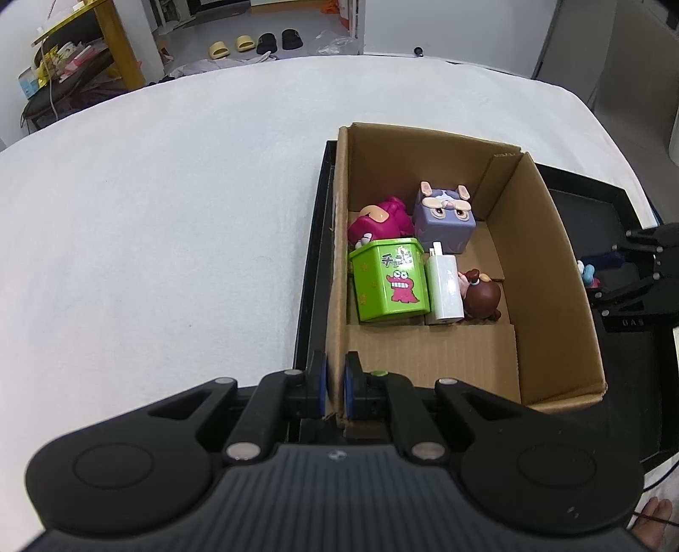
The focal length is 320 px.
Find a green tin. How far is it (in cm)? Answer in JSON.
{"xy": [391, 287], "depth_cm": 20.0}
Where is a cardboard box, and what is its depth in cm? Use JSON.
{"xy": [340, 272], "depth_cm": 15.3}
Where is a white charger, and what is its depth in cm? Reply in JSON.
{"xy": [444, 289], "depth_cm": 21.3}
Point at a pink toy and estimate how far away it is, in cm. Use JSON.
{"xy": [380, 223], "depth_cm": 23.5}
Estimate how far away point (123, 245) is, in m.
0.299
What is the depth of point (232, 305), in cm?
26.3
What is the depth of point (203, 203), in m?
0.317
